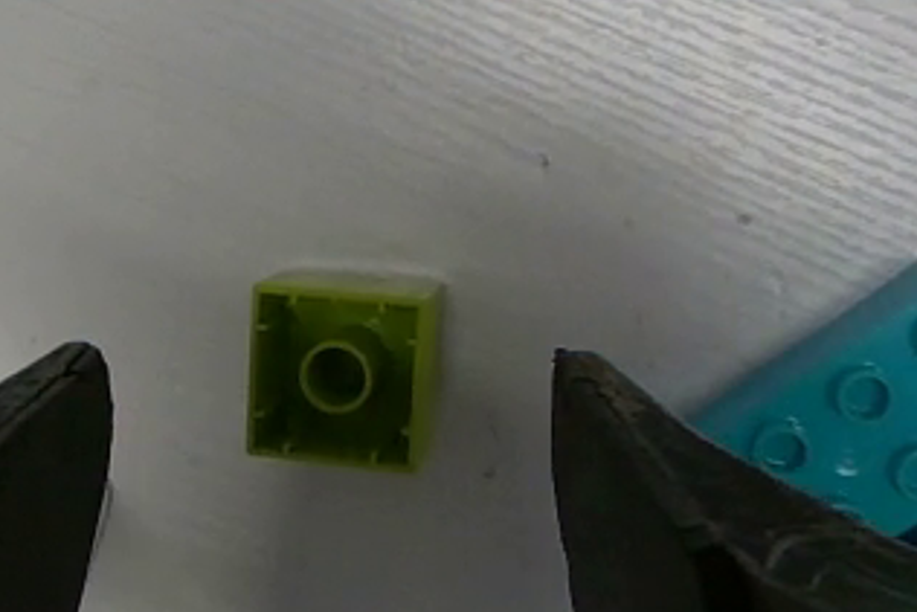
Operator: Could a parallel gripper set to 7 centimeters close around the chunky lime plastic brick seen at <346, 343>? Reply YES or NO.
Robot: YES
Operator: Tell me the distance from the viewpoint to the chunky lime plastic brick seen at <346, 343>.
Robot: Somewhere near 20.1 centimeters.
